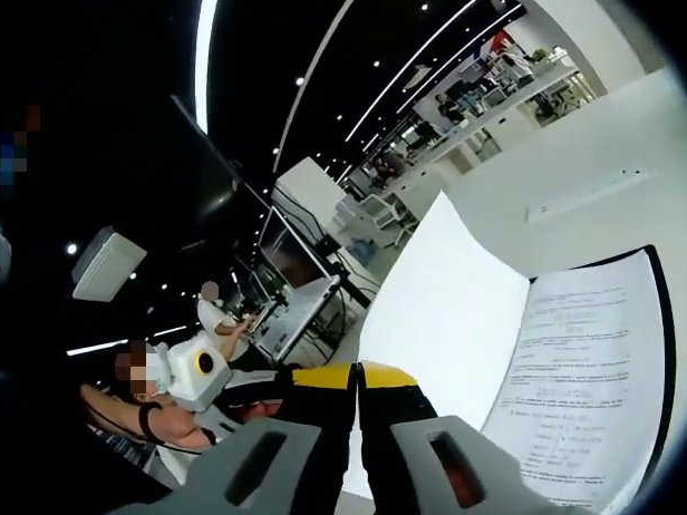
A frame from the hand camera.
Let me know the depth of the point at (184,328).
462.1 cm

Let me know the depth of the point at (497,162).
69.6 cm

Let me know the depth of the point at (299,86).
253.0 cm

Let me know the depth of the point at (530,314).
20.2 cm

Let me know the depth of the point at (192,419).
17.2 cm

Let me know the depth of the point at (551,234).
26.3 cm

